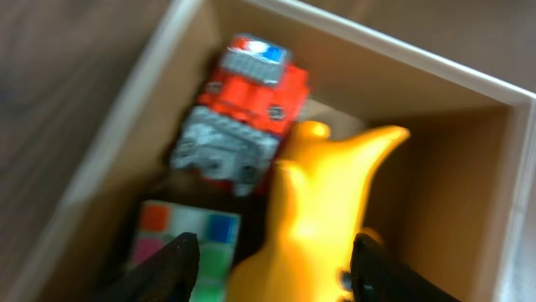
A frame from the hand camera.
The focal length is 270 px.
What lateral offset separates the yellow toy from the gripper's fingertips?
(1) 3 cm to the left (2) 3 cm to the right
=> (2)
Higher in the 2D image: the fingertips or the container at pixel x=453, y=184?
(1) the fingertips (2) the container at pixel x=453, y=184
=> (2)
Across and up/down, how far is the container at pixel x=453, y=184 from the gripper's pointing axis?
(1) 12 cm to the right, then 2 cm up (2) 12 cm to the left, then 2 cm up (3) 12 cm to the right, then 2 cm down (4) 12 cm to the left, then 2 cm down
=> (3)
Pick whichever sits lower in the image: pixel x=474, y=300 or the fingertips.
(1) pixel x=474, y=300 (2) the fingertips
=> (1)
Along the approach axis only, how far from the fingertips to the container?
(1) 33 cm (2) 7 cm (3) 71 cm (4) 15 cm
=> (2)
